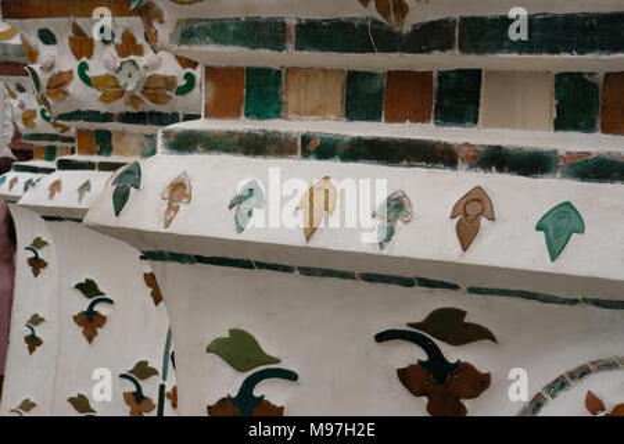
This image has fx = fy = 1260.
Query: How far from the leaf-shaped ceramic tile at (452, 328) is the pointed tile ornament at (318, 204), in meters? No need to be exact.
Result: 0.24 m
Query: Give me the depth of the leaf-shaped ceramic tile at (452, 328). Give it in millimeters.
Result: 1654 mm
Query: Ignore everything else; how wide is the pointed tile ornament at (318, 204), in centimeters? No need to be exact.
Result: 5 cm
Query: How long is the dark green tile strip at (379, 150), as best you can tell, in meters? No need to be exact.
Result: 0.21 m
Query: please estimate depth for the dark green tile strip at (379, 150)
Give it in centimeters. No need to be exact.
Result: 166 cm
